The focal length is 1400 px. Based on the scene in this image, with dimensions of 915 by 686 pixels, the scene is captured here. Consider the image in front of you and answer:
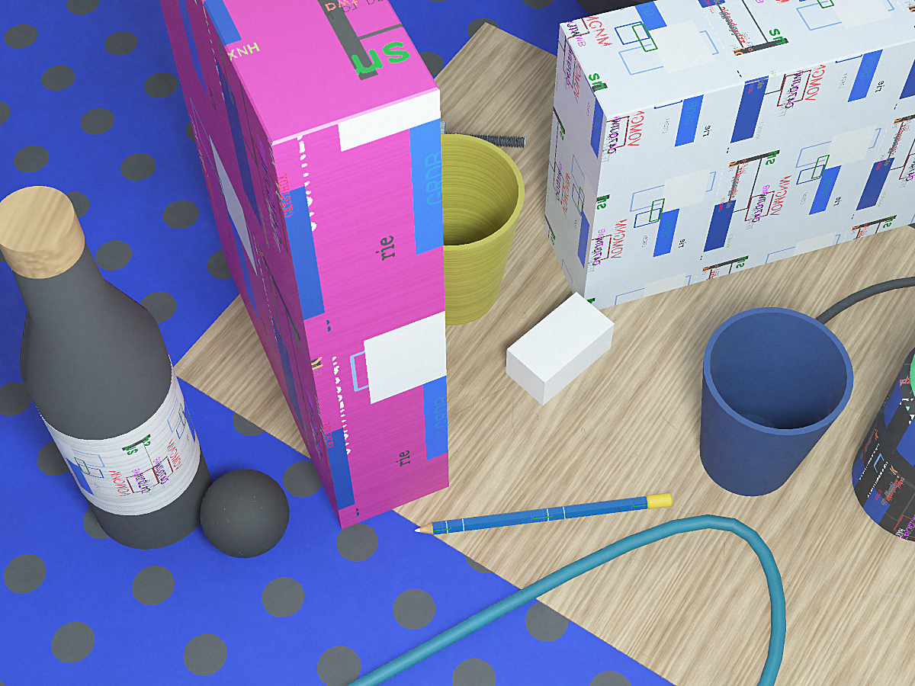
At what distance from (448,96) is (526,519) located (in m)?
0.284

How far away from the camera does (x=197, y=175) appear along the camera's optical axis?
2.669 feet

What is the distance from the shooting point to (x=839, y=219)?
76.1cm

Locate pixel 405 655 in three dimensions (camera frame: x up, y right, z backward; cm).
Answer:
(-14.6, -2.4, -65.2)

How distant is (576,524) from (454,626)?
0.082 meters

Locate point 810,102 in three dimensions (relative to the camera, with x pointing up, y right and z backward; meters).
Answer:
(0.114, 0.167, -0.661)

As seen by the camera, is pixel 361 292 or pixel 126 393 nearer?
pixel 361 292

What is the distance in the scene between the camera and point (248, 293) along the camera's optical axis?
0.712m

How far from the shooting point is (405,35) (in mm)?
467

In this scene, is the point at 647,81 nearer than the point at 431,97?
No

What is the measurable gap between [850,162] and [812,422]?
13.9 cm

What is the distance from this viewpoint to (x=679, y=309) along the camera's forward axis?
761 mm

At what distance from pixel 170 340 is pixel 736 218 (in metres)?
0.308

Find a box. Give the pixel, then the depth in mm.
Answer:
[330,225], 490 mm

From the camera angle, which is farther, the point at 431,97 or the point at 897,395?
the point at 897,395

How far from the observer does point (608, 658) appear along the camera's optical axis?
659 mm

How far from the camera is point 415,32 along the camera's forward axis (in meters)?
0.873

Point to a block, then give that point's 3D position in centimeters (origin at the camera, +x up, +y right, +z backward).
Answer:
(559,348), at (-0.3, 5.2, -72.0)

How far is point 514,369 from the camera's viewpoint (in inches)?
28.69
